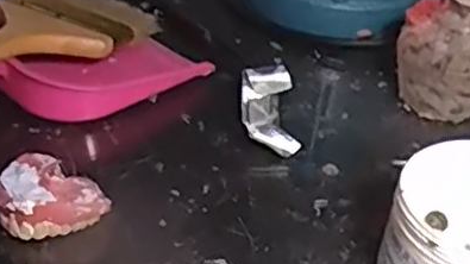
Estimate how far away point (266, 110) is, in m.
0.487
